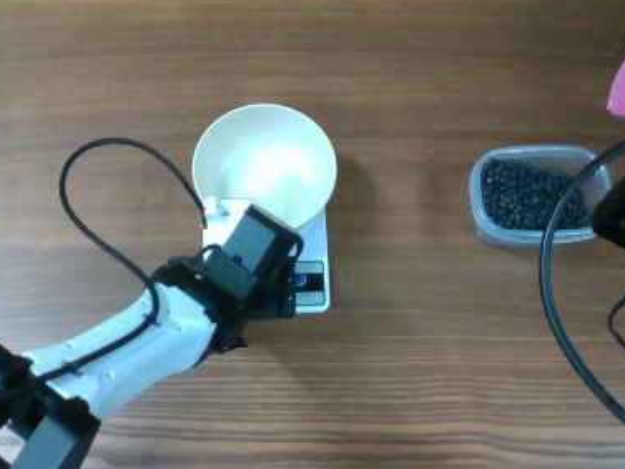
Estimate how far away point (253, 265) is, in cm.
67.5
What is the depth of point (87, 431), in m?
0.44
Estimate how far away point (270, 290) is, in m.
0.81
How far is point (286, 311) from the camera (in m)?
0.83
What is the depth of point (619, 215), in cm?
50.5
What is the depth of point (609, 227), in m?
0.51
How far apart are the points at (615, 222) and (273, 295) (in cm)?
37.3
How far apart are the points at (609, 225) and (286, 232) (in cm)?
27.4
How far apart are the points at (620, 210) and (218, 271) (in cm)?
33.0
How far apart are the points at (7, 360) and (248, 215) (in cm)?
28.0
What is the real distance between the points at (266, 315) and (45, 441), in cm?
40.2
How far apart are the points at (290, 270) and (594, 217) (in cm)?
36.8
